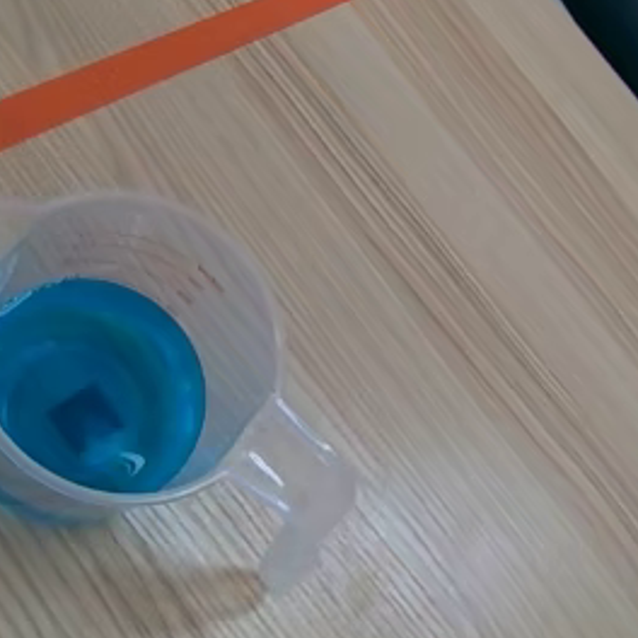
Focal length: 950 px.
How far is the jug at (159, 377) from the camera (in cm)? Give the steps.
Physical size: about 9.0 cm
Edges: (118, 514), (207, 222)
Size in the image = sqrt((207 - 118)^2 + (514 - 222)^2) = 305 px
Depth = focal length * physical size / size in the image = 950 * 9.0 / 305 = 28.0 cm
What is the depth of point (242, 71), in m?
0.45
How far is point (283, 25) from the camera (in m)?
0.47
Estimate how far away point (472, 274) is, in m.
0.46
